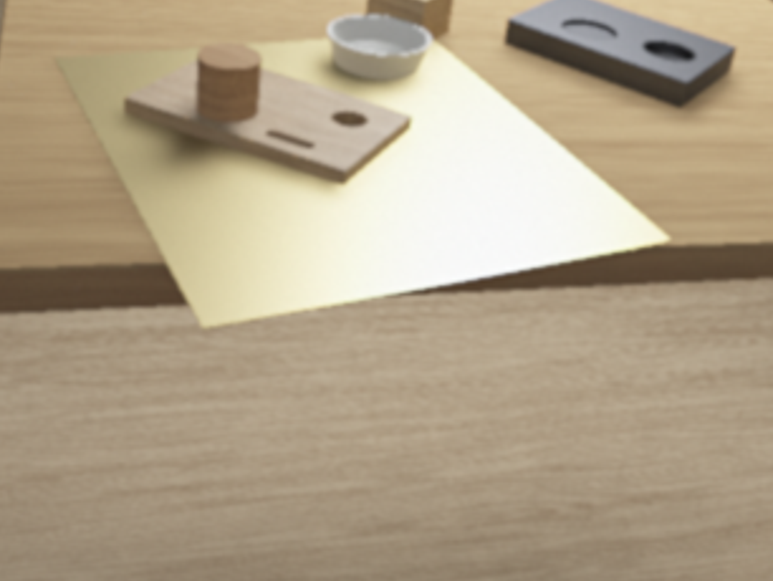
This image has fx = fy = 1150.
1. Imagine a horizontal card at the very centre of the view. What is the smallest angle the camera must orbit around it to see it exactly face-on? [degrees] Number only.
56
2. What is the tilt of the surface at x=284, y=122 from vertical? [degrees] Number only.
88
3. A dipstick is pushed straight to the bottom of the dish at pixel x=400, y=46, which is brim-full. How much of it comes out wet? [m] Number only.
0.019
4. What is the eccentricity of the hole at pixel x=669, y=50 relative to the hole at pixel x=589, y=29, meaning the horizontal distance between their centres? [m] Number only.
0.068
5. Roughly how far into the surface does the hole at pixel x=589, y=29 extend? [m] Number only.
0.005
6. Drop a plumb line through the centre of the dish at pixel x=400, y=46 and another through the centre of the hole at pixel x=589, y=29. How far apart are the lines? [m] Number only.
0.184
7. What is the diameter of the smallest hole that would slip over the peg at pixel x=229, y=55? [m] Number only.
0.040
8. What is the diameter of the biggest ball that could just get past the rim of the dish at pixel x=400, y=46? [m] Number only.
0.074
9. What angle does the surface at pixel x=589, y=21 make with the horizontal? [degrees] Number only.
6
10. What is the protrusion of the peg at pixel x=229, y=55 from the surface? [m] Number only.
0.037
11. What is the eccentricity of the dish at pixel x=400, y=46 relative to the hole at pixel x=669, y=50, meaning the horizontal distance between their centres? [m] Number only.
0.237
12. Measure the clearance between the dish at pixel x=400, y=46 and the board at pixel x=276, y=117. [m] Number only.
0.051
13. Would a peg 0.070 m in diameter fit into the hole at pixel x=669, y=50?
nope
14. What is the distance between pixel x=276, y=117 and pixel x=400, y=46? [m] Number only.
0.182
